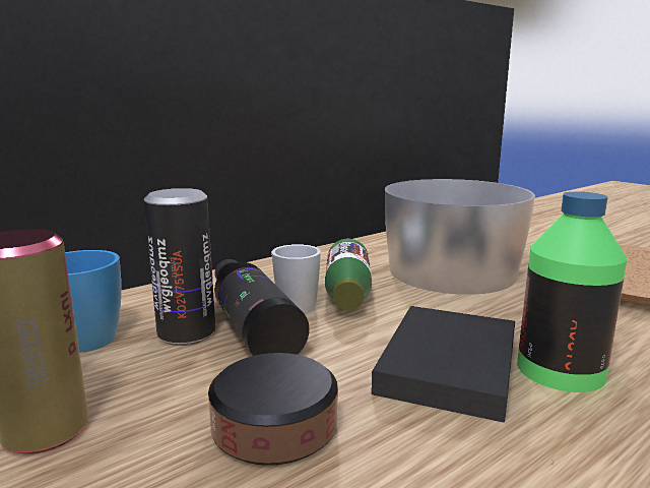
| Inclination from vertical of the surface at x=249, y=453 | 0° |
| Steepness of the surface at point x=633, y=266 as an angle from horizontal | 1° |
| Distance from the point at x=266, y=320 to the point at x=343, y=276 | 129 millimeters |
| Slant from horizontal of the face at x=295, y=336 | 90° |
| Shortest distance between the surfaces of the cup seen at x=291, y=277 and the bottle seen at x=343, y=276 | 7 millimeters |
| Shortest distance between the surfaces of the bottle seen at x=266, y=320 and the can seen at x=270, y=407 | 36 millimeters |
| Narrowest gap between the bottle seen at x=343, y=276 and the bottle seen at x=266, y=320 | 51 millimeters |
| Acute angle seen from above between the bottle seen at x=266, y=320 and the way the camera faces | 24° |
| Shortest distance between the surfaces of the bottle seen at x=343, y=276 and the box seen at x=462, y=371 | 46 millimeters |
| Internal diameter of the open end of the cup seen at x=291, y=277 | 43 millimeters |
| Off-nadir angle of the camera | 74° |
